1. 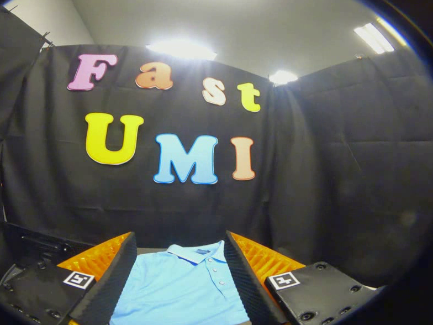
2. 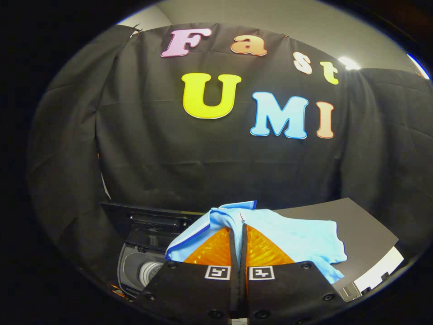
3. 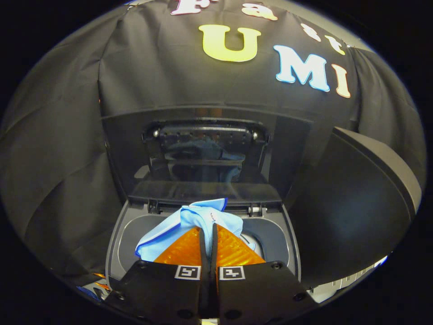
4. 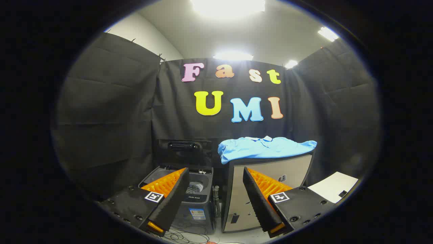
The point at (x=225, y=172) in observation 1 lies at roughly 105.1 cm from the camera.
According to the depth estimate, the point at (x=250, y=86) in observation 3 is 63.9 cm from the camera.
